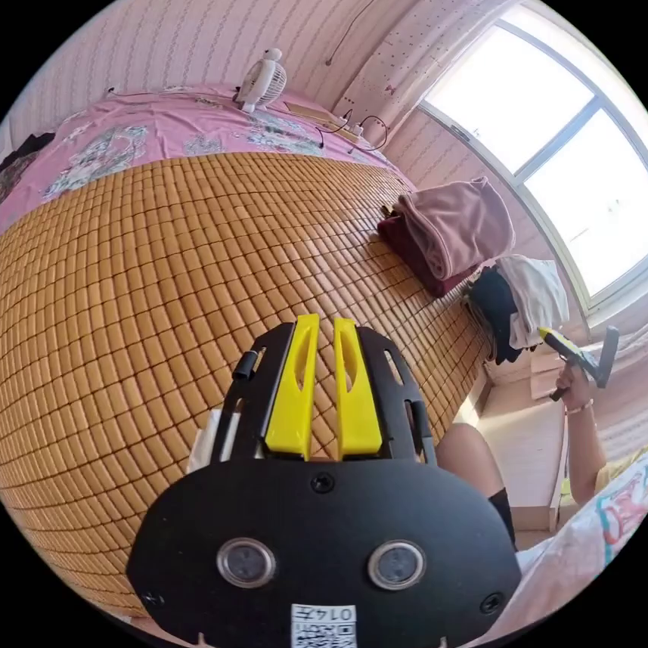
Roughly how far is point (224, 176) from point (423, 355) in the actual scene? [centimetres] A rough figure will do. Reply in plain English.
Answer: About 60 cm.
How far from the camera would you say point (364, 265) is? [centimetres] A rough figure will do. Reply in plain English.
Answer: 45 cm.
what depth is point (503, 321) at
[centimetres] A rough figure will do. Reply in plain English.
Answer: The camera is 48 cm from point (503, 321).
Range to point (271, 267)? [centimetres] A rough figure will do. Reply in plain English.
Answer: I'd say 35 cm.
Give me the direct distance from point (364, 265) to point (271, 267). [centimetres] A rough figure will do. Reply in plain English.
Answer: roughly 21 cm
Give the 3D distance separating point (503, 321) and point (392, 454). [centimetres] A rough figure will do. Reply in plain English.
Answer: It's about 66 cm.
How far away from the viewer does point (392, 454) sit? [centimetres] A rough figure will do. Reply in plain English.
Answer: Roughly 6 cm.
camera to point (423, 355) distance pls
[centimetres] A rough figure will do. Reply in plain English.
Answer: The camera is 41 cm from point (423, 355).
